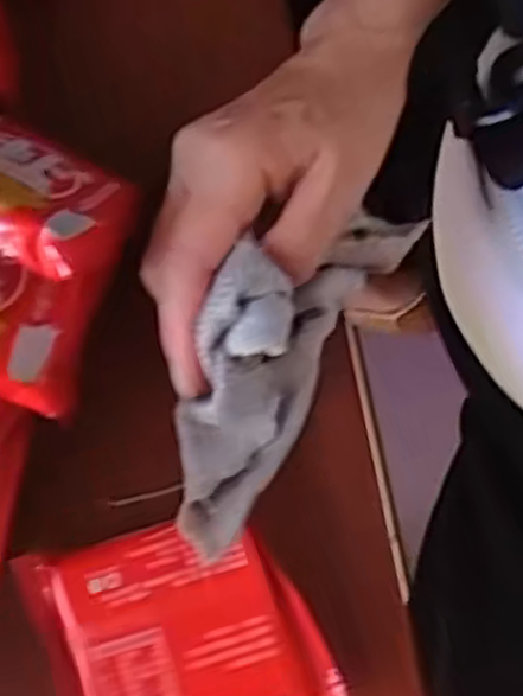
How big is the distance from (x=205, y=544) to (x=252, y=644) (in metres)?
0.039

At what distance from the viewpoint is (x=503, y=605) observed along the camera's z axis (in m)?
0.453

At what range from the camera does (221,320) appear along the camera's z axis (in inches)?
11.99

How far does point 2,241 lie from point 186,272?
63mm

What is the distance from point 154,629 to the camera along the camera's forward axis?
1.077 feet

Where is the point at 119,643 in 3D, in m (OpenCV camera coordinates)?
(-0.050, 0.103, 0.326)

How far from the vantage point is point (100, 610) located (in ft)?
1.076

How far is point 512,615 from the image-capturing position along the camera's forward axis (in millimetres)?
451

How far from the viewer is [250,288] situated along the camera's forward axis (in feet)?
0.990

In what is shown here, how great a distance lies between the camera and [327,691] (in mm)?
335

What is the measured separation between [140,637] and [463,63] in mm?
265

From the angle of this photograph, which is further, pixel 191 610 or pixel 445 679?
pixel 445 679

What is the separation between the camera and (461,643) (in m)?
0.450

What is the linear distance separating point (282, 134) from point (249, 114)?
0.051ft

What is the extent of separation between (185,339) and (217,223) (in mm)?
41

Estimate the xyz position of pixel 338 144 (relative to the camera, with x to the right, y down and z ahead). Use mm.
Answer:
(27, -71, 321)

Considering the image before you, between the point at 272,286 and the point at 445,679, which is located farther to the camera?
the point at 445,679

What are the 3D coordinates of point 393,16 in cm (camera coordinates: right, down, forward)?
(4.9, -12.5, 34.4)

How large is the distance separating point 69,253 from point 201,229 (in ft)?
0.153

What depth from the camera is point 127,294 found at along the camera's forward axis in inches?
14.17
